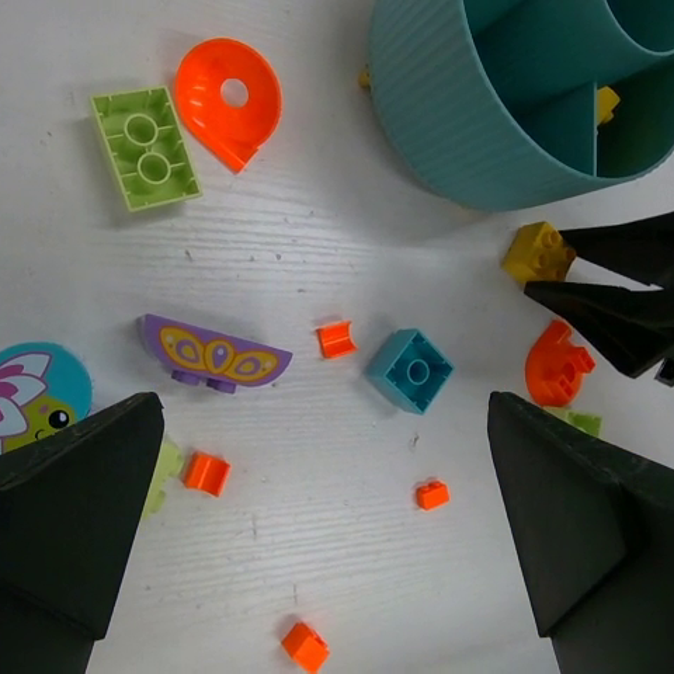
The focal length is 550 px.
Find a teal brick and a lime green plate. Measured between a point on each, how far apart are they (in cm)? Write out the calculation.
Teal brick: at (409, 371), depth ≈ 28.2 cm
Lime green plate: at (143, 148), depth ≈ 22.6 cm
Gap in the image plane ≈ 15.0 cm
Depth gap = 28.2 − 22.6 = 5.6 cm
Straight-line distance = √(gap in the image plane² + depth gap²) = √(15.0² + 5.6²) = 16.0 cm
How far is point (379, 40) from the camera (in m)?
0.255
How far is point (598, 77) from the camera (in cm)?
23.2
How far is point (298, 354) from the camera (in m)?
0.277
